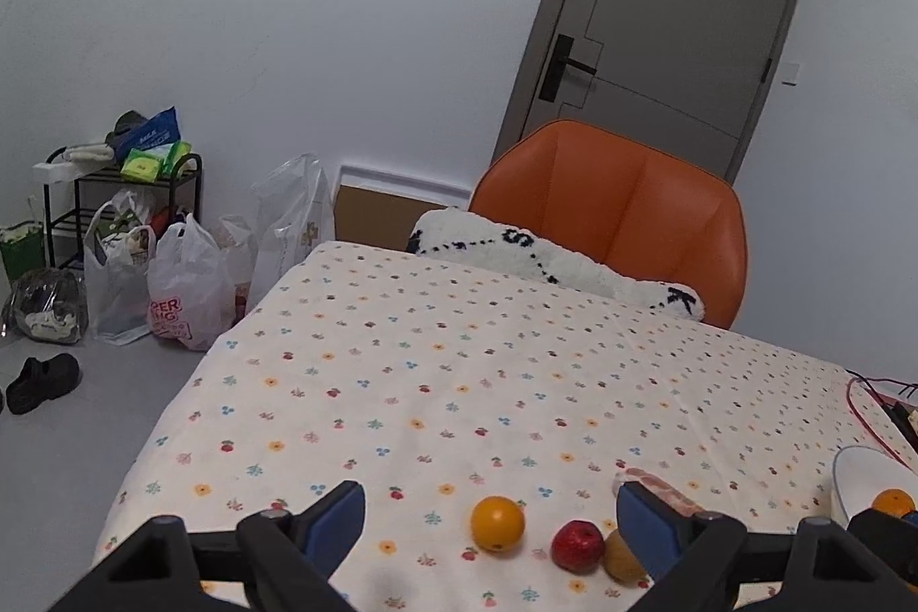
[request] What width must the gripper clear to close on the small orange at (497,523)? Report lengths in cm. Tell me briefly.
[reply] The small orange at (497,523) measures 2.4 cm across.
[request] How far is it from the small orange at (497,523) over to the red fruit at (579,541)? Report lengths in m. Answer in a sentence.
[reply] The straight-line distance between the small orange at (497,523) and the red fruit at (579,541) is 0.039 m.
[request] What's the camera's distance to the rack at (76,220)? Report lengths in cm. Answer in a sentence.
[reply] Along the camera's viewing axis, the rack at (76,220) is 136.0 cm out.
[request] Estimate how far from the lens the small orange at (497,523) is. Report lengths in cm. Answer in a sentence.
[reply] The camera sees the small orange at (497,523) at a depth of 21.4 cm.
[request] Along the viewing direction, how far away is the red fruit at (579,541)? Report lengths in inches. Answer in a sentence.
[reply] The z-distance from the camera to the red fruit at (579,541) is 8.6 in.
